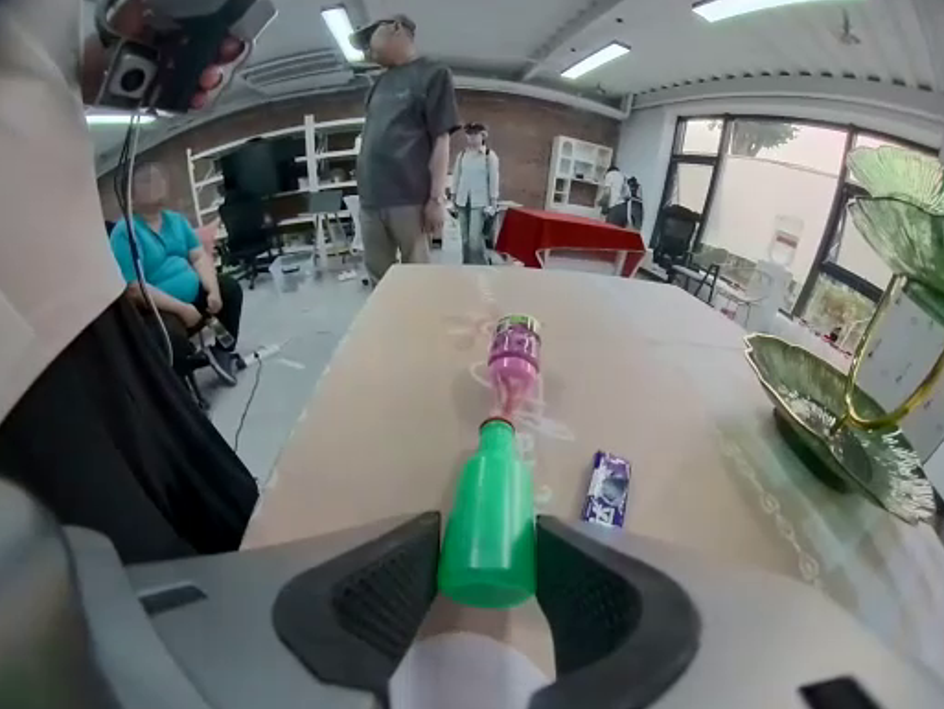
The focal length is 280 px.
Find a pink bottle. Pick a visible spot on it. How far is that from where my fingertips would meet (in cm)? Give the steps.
Where the fingertips would meet: pixel (474, 514), depth ≈ 10.7 cm
Pink bottle: pixel (516, 347), depth ≈ 18.8 cm
Ahead = object depth − fingertip depth = 18.8 − 10.7 = 8.1 cm
Right of the fingertips ≈ 2.3 cm
Down from the fingertips ≈ -7.8 cm
Total distance = √(ahead² + right² + down²) = √(8.1² + 2.3² + (-7.8)²) = 11.5 cm
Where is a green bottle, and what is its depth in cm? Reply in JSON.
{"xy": [486, 558], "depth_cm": 9.3}
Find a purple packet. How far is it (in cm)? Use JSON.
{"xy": [604, 507], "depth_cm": 12.6}
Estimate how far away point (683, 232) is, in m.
3.063
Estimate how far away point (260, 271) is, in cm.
283.3
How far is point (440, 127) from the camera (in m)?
0.826
